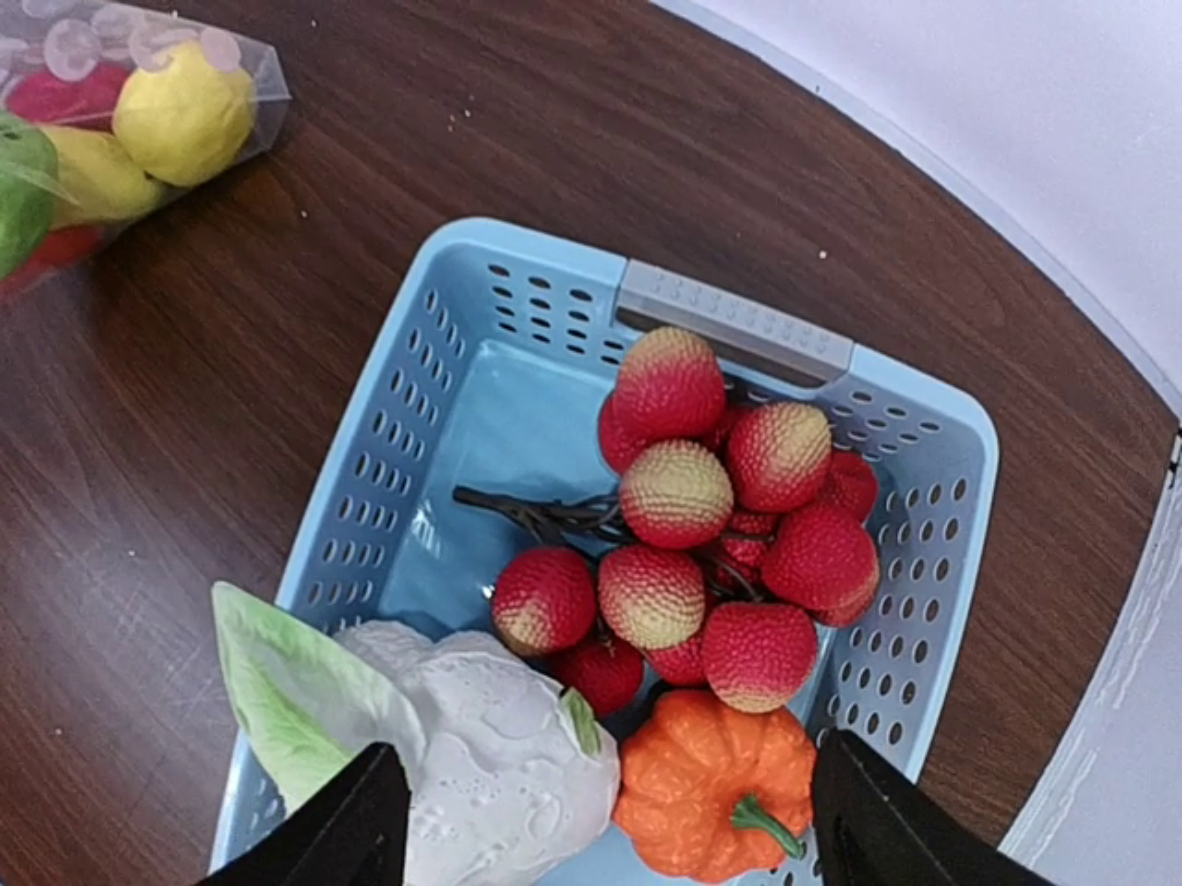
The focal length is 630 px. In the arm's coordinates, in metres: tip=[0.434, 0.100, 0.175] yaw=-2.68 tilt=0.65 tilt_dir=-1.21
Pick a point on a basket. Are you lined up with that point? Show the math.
Basket: pixel (503, 342)
Where the gripper would land if lowered straight down: (583, 673)
Error right in the picture: about -0.032 m
Error up in the picture: about 0.133 m
Picture right, in the arm's axes = (cos(yaw), sin(yaw)) = (cos(-2.68), sin(-2.68)) = (-0.895, -0.445)
Picture up, in the arm's axes = (-sin(yaw), cos(yaw)) = (0.445, -0.895)
Move = error right * picture right + error up * picture up = -0.032 * (-0.895, -0.445) + 0.133 * (0.445, -0.895) = (0.088, -0.105) m
New position = tip + move = (0.434, 0.100) + (0.088, -0.105) = (0.522, -0.005) m
Length of the move = sqrt(0.088^2 + (-0.105)^2) = 0.137 m
Lined up (within 0.02 m)? 0.137 >= 0.02, so no
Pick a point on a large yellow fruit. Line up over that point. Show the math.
Large yellow fruit: pixel (181, 124)
Where the gripper would land if lowered straight down: (583, 673)
Error right in the picture: about -0.191 m
Error up in the picture: about 0.232 m
Picture right, in the arm's axes = (cos(yaw), sin(yaw)) = (cos(-2.68), sin(-2.68)) = (-0.895, -0.445)
Picture up, in the arm's axes = (-sin(yaw), cos(yaw)) = (0.445, -0.895)
Move = error right * picture right + error up * picture up = -0.191 * (-0.895, -0.445) + 0.232 * (0.445, -0.895) = (0.274, -0.123) m
New position = tip + move = (0.434, 0.100) + (0.274, -0.123) = (0.708, -0.023) m
Length of the move = sqrt(0.274^2 + (-0.123)^2) = 0.300 m
Lined up before moving (within 0.02 m)? 0.300 >= 0.02, so no
